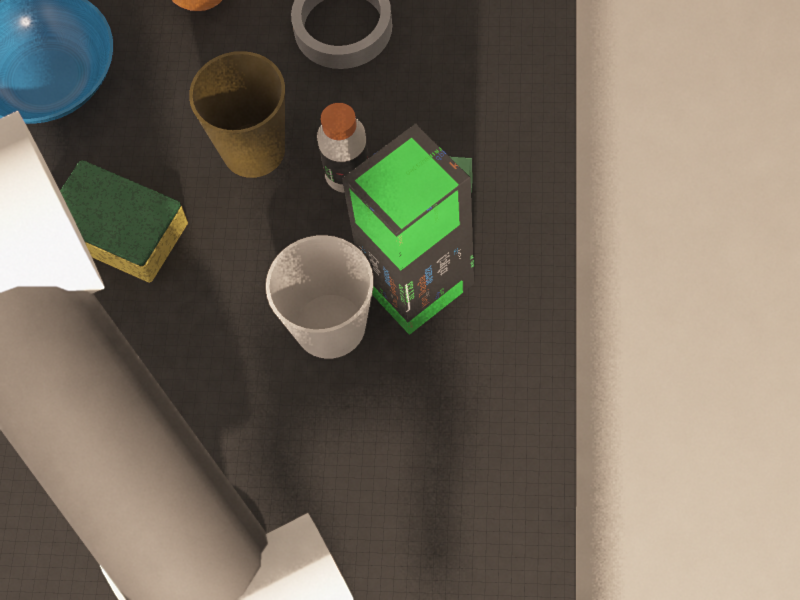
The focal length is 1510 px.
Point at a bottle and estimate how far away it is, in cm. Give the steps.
Position in the image: (341, 143)
Edge pixels: (320, 151), (366, 142)
Apparent span = √((366 − 320)² + (151 − 142)²) = 47 px
Real span ≈ 4.0 cm
Distance = focal length × real span / apparent span = 1510 × 4.0 / 47 = 128.5 cm
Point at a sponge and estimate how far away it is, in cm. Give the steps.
Position in the image: (123, 220)
Edge pixels: (100, 260), (134, 183)
Apparent span = √((134 − 100)² + (260 − 183)²) = 84 px
Real span ≈ 7.6 cm
Distance = focal length × real span / apparent span = 1510 × 7.6 / 84 = 136.6 cm
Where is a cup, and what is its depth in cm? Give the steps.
Position in the image: (322, 294)
Edge pixels: (307, 351), (328, 236)
Apparent span = √((328 − 307)² + (351 − 236)²) = 117 px
Real span ≈ 10.1 cm
Distance = focal length × real span / apparent span = 1510 × 10.1 / 117 = 130.4 cm
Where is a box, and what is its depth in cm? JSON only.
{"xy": [413, 226], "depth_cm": 115.5}
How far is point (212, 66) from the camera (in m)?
1.333
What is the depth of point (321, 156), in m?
1.345
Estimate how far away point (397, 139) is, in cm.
117.9
